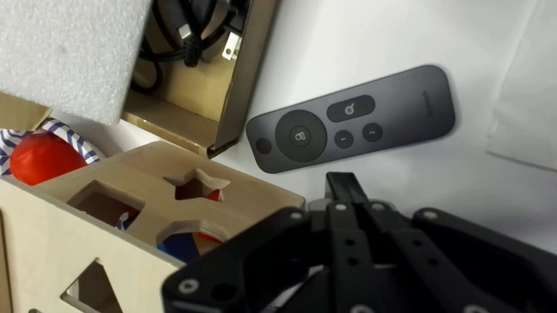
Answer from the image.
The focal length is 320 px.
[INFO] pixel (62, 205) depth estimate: 6.3 in
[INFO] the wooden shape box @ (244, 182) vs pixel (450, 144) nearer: Pixel (450, 144)
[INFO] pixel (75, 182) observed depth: 7.6 in
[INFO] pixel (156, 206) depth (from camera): 7.6 in
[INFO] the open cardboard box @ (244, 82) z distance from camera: 8.7 in
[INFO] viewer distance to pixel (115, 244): 6.1 in
